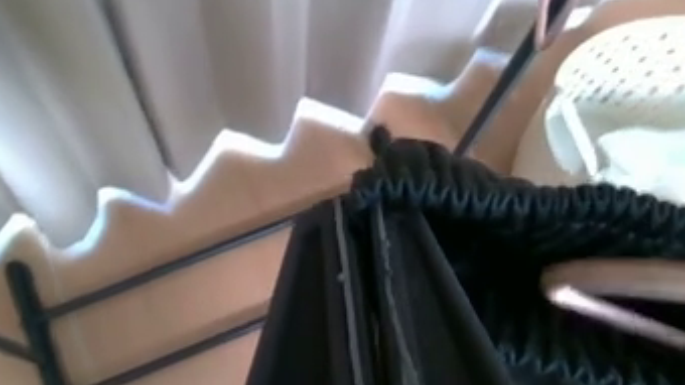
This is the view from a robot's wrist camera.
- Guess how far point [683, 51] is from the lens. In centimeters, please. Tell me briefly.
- The distance between the lens and point [683, 51] is 124.2 centimeters.
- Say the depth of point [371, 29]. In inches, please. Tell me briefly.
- Point [371, 29] sits 44.3 inches from the camera.
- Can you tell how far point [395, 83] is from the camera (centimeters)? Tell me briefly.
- Point [395, 83] lies at roughly 146.2 centimeters from the camera.
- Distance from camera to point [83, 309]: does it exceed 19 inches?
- yes
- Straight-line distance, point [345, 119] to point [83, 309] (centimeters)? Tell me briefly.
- The 3D distance between point [345, 119] and point [83, 309] comes to 65.7 centimeters.
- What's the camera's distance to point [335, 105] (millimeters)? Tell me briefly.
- The z-distance from the camera to point [335, 105] is 1375 millimeters.
